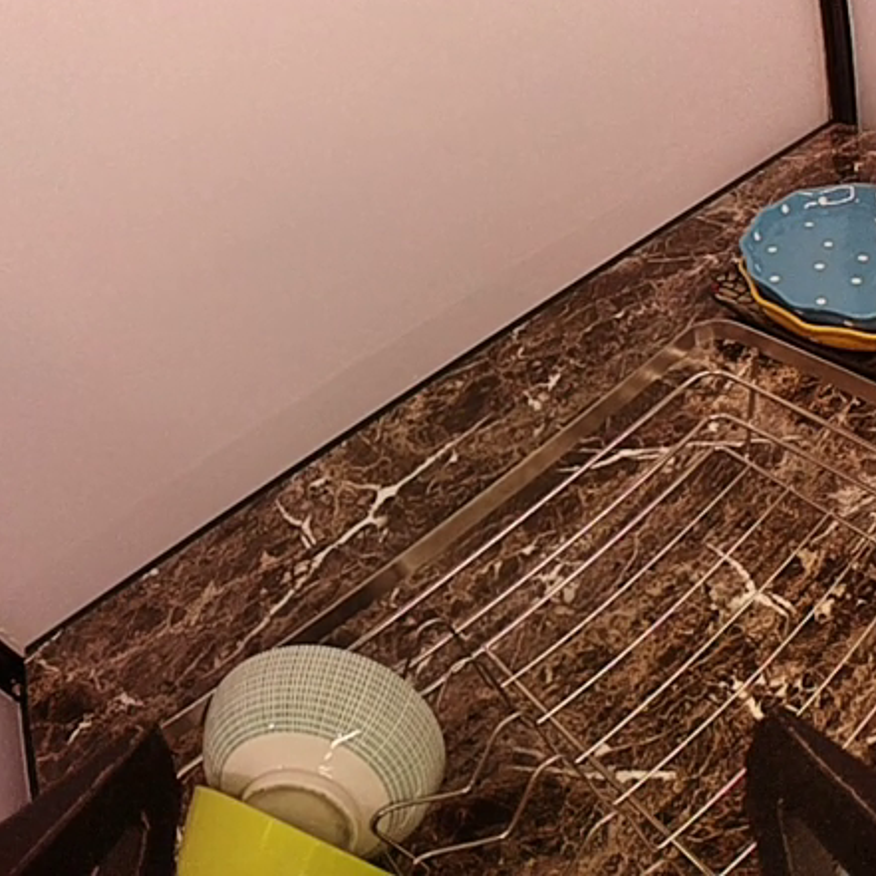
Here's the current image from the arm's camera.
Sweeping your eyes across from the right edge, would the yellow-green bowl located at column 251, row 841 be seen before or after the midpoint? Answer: After
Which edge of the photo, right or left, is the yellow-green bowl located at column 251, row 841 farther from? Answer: Right
